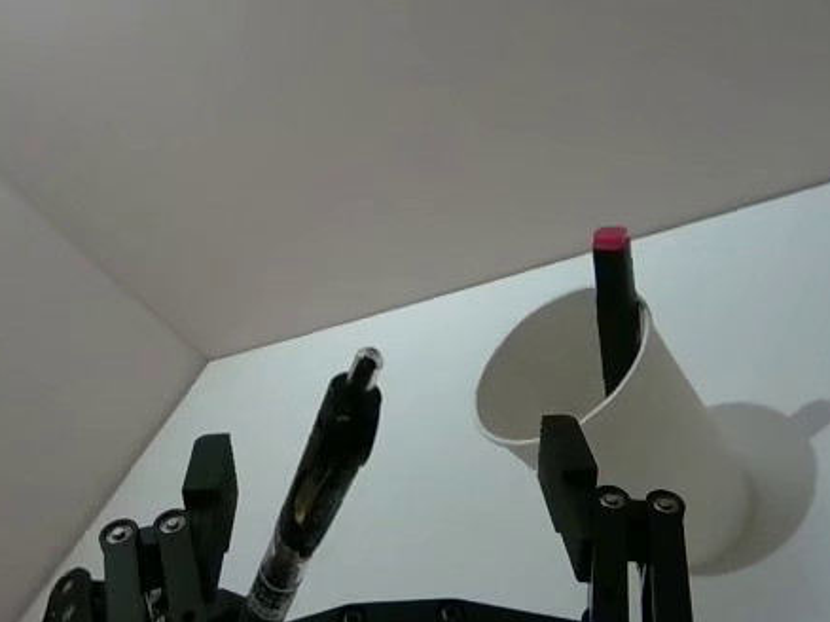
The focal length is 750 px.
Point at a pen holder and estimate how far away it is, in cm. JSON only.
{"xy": [652, 435], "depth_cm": 28.7}
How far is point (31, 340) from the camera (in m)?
0.83
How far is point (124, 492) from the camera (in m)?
0.84
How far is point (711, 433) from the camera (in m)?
0.31
